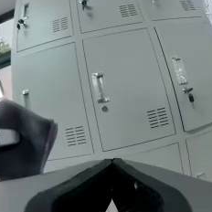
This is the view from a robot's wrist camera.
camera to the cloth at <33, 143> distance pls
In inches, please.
The cloth at <33, 143> sits about 7.5 in away.
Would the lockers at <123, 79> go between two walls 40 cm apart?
yep
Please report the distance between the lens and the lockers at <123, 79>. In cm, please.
Roughly 47.9 cm from the viewpoint.
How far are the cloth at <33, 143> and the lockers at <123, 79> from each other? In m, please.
My estimate is 0.357 m.
